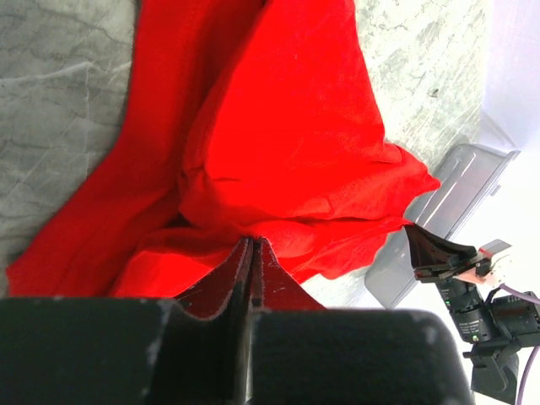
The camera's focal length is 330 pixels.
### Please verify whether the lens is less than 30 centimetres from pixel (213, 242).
yes

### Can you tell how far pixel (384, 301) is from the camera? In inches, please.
28.8 inches

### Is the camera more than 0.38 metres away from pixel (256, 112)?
no

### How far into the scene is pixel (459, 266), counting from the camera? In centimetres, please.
50.6 centimetres

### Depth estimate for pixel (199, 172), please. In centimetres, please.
15.3 centimetres

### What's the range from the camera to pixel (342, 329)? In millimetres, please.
32 millimetres

